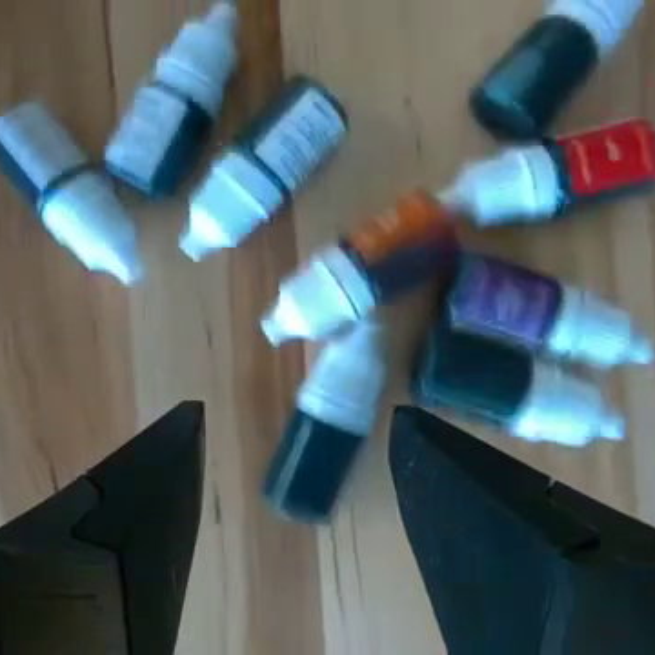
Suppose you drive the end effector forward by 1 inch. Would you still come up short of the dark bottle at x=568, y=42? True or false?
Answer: True.
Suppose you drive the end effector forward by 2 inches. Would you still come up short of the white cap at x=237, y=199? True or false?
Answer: False.
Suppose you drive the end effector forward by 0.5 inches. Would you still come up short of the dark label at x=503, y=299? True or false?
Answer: True.
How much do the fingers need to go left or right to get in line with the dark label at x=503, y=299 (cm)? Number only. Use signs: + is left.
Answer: -4.4
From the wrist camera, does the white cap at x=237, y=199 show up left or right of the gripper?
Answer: left
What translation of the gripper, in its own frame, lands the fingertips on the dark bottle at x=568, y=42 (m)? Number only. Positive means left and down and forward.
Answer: [-0.059, -0.072, 0.047]
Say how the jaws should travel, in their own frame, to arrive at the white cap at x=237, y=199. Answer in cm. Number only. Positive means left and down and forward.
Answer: [1.4, -3.8, 4.0]
